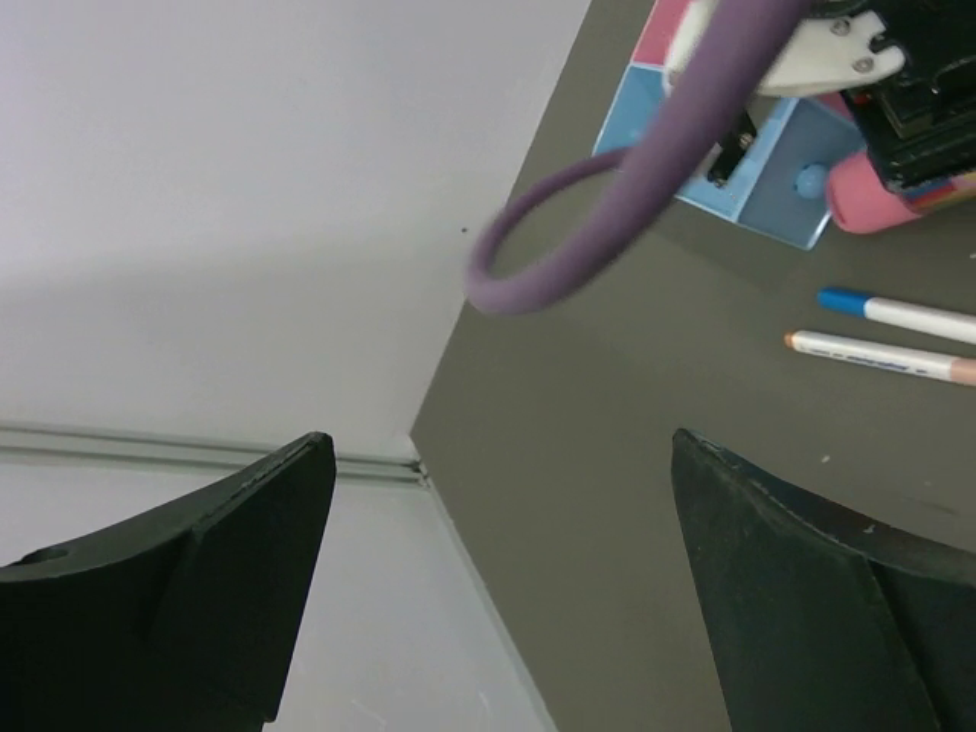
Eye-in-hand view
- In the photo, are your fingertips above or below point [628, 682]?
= above
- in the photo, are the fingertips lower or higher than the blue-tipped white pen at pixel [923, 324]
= lower
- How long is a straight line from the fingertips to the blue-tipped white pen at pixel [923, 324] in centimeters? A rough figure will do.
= 28
